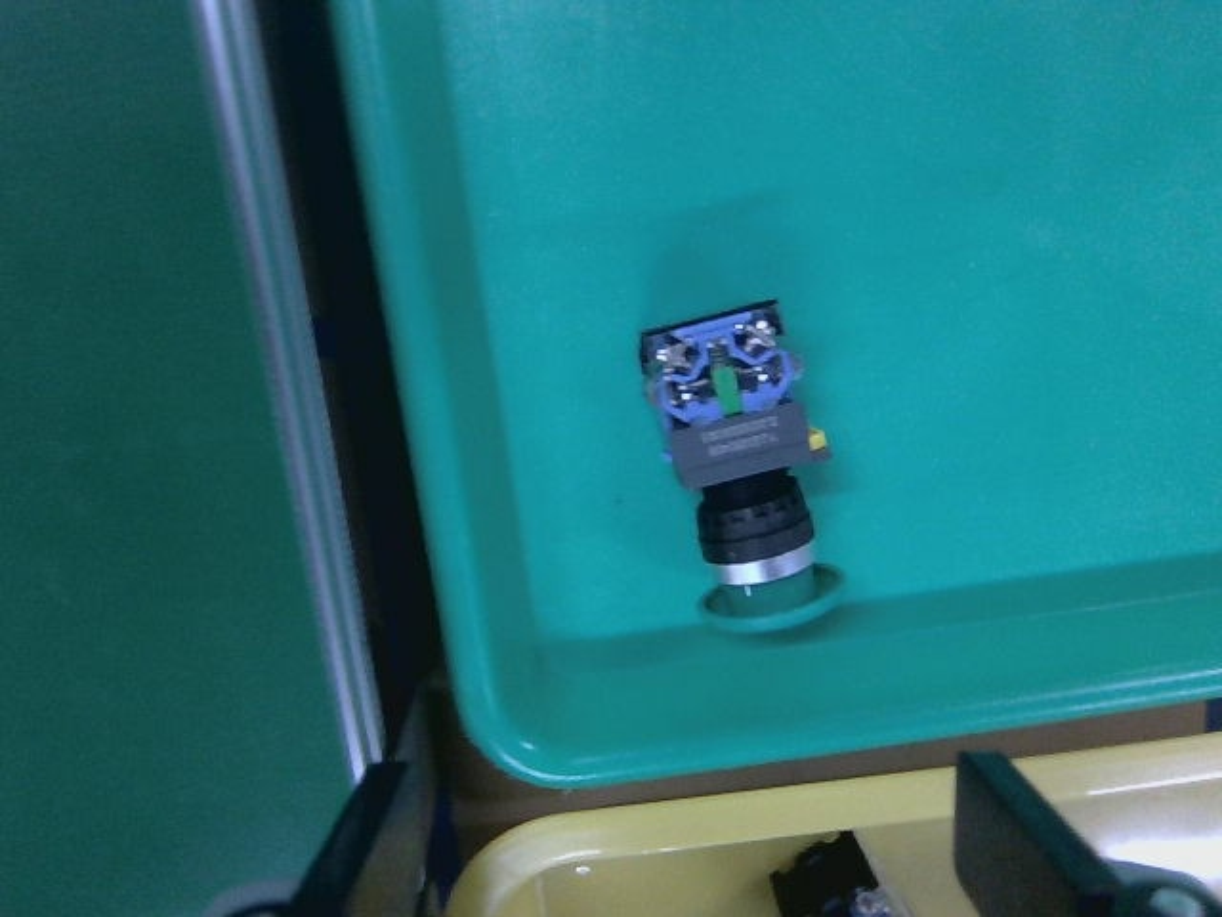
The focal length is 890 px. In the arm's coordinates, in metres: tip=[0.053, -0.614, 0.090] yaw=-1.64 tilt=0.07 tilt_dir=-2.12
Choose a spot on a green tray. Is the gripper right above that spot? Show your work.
Green tray: at (969, 191)
Going straight down, the gripper lands at: (637, 618)
Error right in the image ≈ 0.087 m
Error up in the image ≈ 0.113 m
Image right, in the arm's axes = (cos(yaw), sin(yaw)) = (cos(-1.64), sin(-1.64)) = (-0.069, -0.998)
Image up, in the arm's axes = (-sin(yaw), cos(yaw)) = (0.998, -0.069)
Move = error right · image right + error up · image up = 0.087 · (-0.069, -0.998) + 0.113 · (0.998, -0.069) = (0.107, -0.095) m
New position = tip + move = (0.053, -0.614) + (0.107, -0.095) = (0.160, -0.709) m
Length of the move = √(0.107² + (-0.095)²) = 0.143 m
Lined up (within 0.02 m)? 0.143 ≥ 0.02, so no
